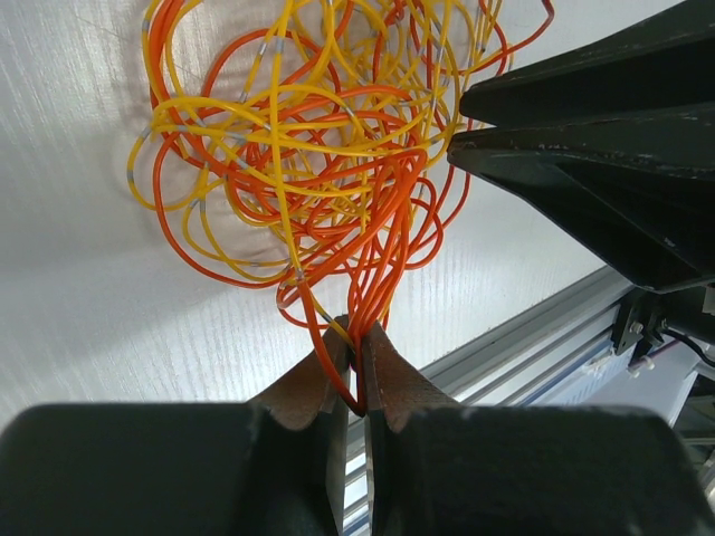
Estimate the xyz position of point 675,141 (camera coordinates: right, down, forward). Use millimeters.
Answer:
(70, -30, 96)

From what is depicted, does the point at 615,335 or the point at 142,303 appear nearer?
the point at 142,303

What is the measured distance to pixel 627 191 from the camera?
0.116m

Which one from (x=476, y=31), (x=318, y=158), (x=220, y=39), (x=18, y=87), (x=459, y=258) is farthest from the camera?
(x=459, y=258)

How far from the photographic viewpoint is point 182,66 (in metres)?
0.120

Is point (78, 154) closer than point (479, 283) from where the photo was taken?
Yes

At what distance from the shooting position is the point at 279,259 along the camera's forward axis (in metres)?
0.163

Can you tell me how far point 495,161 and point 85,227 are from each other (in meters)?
0.119

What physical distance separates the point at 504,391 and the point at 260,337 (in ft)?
0.732

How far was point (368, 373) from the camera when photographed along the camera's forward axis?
9.5 cm

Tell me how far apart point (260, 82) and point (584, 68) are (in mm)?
92

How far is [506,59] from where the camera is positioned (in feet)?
0.621

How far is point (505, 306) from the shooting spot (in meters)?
0.279

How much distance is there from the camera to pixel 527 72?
0.424 feet

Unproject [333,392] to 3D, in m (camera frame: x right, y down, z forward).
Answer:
(-0.005, 0.023, 0.085)

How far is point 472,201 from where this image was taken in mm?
217

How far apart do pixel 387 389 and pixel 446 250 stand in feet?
0.475

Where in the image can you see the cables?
(302, 156)
